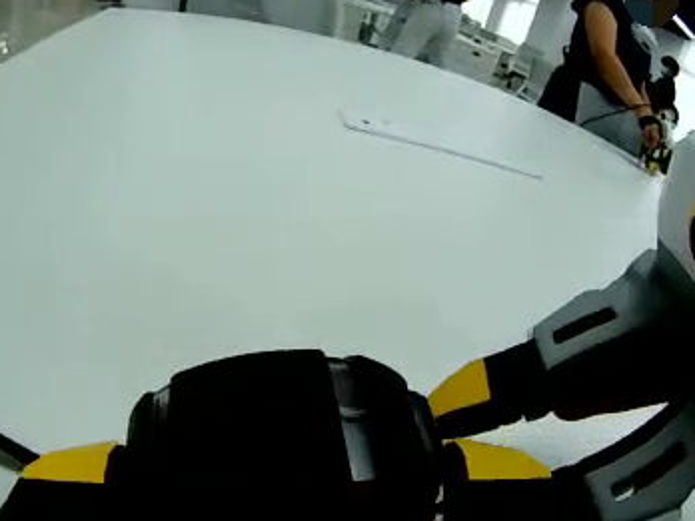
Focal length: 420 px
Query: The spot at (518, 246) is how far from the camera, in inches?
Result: 14.4 in.
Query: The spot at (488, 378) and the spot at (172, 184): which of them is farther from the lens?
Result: The spot at (172, 184).
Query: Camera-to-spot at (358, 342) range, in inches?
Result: 8.6 in.
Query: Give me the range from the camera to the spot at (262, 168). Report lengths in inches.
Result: 12.9 in.
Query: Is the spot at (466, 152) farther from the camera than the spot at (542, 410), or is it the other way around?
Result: The spot at (466, 152).
